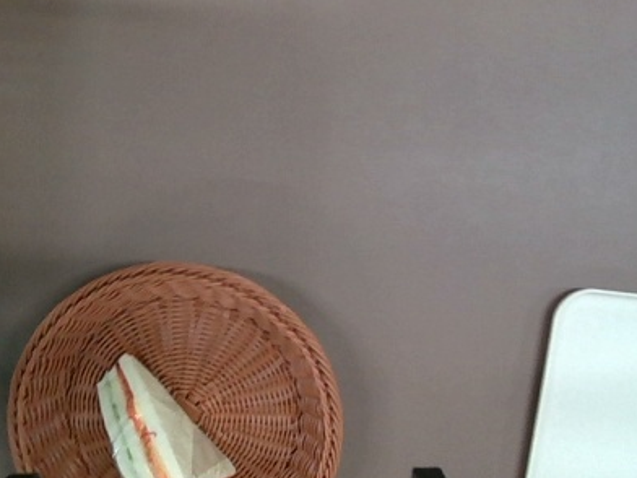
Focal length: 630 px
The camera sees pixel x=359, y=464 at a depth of 23.8 in.
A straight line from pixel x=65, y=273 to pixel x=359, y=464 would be 13.2 in long.
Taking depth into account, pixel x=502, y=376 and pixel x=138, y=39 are 18.0 in apart.
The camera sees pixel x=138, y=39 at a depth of 22.3 in.
